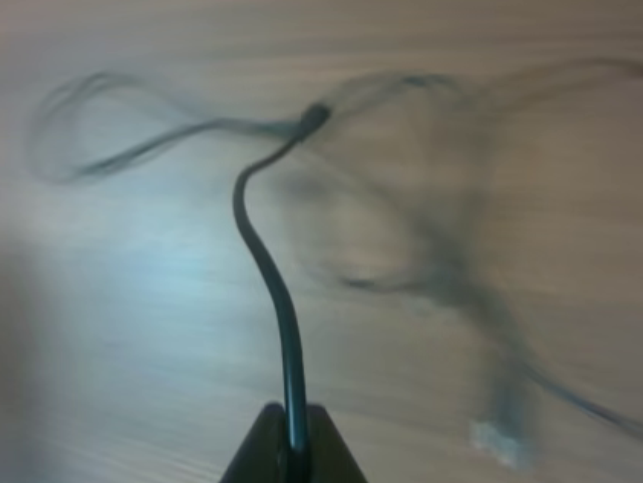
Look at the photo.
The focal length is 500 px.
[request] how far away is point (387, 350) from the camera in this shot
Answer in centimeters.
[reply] 29 cm
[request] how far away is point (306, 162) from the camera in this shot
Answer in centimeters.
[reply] 34 cm
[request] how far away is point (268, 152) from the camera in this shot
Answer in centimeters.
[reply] 35 cm
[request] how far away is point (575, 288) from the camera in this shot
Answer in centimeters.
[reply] 27 cm
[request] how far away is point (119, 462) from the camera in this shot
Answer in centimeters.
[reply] 32 cm
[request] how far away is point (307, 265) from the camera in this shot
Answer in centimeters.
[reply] 32 cm
